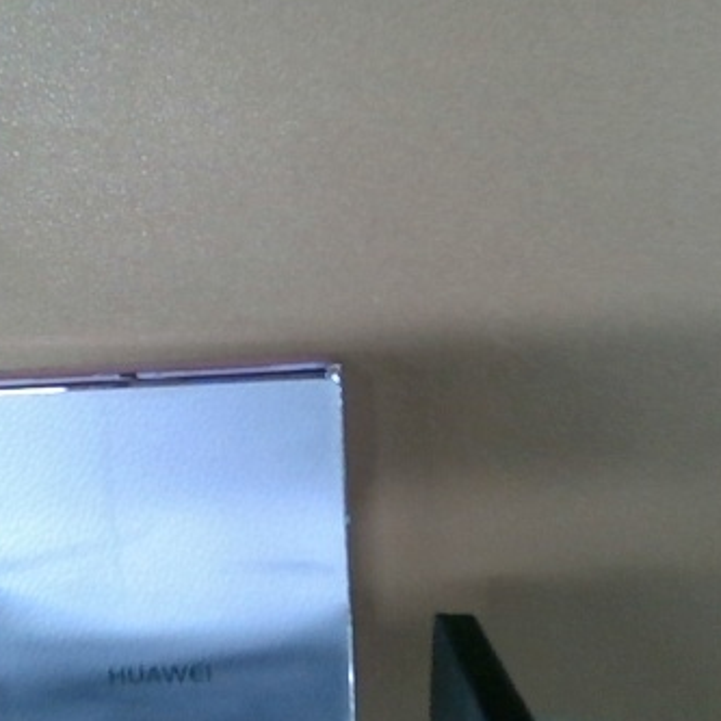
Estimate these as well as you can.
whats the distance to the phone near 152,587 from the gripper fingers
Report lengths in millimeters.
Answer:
about 14 mm
